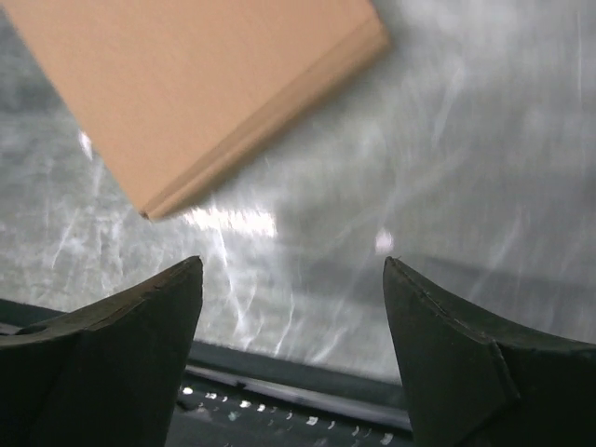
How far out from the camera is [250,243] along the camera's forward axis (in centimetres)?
19.5

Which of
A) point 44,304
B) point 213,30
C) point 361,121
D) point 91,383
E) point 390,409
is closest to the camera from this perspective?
point 91,383

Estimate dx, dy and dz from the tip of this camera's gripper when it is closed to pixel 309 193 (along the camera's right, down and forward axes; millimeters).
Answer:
(8, -32, 32)

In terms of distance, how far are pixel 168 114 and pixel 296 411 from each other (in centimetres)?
17.1

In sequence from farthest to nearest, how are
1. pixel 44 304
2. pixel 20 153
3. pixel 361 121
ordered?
pixel 44 304 > pixel 20 153 > pixel 361 121

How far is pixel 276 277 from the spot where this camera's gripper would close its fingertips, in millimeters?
48

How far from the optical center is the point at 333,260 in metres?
0.184

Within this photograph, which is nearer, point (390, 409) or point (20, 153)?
point (390, 409)

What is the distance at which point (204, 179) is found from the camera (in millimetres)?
161

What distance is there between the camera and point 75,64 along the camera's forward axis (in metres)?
0.164

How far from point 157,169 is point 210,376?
0.431 ft

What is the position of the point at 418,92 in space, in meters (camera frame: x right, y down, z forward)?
(0.050, -0.056, 0.159)

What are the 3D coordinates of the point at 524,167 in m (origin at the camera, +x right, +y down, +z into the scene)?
(0.093, -0.023, 0.153)

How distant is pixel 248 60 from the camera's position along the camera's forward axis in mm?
143

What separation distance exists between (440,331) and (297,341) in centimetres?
12.4

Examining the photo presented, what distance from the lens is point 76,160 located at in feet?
0.710

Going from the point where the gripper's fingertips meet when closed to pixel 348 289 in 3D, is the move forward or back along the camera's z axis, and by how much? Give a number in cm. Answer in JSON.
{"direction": "forward", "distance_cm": 3.6}

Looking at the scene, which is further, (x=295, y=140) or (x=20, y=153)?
(x=20, y=153)

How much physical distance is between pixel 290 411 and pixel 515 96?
0.195 metres

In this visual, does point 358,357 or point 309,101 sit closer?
point 309,101

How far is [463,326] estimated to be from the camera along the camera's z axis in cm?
8.0

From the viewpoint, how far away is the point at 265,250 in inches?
7.62

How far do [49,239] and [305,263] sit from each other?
0.172 metres

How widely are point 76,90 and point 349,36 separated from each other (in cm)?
12.6

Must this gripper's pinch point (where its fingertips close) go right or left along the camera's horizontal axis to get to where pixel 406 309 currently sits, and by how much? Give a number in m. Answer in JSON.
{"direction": "right", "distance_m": 0.038}

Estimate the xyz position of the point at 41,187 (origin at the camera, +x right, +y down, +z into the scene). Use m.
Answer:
(-0.166, -0.021, 0.228)

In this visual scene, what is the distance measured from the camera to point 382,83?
162 mm
